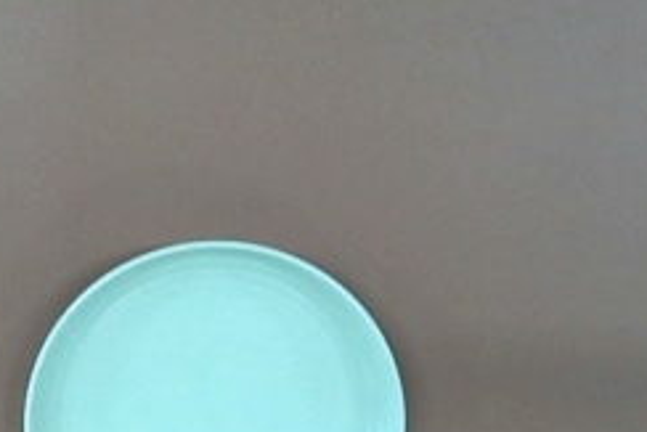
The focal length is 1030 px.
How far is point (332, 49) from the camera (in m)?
0.52
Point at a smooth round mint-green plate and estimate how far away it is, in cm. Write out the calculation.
Pixel: (216, 417)
Edge pixels: (25, 424), (404, 424)
Size in the image = 404 - 25 = 379 px
Actual size ≈ 19.9 cm
Depth = focal length × actual size / size in the image = 1030 × 19.9 / 379 = 54.1 cm
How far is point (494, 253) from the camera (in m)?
0.54
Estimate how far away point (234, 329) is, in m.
0.54
